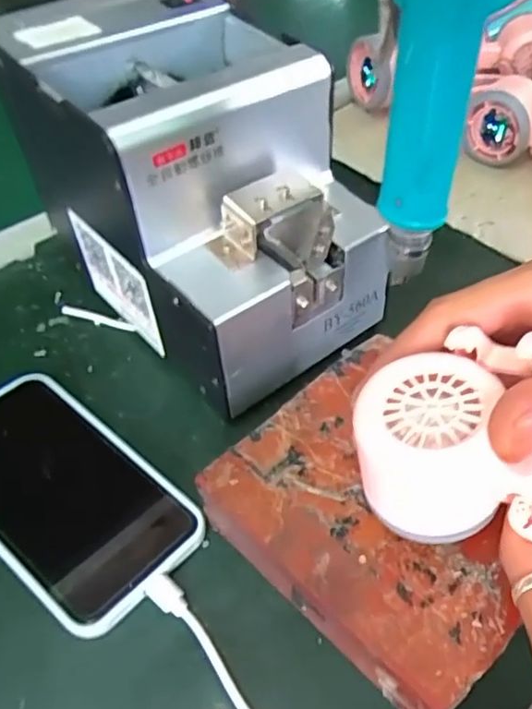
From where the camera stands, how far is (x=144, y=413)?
0.35 metres

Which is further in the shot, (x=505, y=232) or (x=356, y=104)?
(x=356, y=104)

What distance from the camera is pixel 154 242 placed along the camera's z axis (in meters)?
0.30

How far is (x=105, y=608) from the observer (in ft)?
0.89

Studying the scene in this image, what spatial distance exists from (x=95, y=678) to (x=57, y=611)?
0.03 m

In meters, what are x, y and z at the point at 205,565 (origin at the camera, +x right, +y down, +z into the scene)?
(-0.027, 0.101, 0.290)

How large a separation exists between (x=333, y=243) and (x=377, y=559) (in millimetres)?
163

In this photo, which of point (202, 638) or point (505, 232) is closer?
point (202, 638)

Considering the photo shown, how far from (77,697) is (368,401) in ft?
0.57

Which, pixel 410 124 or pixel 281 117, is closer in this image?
pixel 410 124

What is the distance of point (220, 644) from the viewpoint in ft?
0.85

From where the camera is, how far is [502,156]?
0.49 meters

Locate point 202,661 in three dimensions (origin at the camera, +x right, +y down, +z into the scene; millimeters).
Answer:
(-25, 132, 258)

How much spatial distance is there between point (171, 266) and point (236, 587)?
156 mm

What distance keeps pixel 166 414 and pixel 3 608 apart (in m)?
0.12

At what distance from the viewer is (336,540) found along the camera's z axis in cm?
25.0

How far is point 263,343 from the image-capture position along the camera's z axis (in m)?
0.32

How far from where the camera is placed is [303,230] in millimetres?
310

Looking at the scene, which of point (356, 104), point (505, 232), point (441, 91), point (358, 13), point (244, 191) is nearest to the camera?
point (441, 91)

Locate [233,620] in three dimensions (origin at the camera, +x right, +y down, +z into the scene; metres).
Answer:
(-0.013, 0.119, 0.269)

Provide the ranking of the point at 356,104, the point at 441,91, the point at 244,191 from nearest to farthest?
the point at 441,91 → the point at 244,191 → the point at 356,104

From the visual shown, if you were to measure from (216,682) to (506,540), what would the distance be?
13.7cm

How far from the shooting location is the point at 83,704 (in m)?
0.25
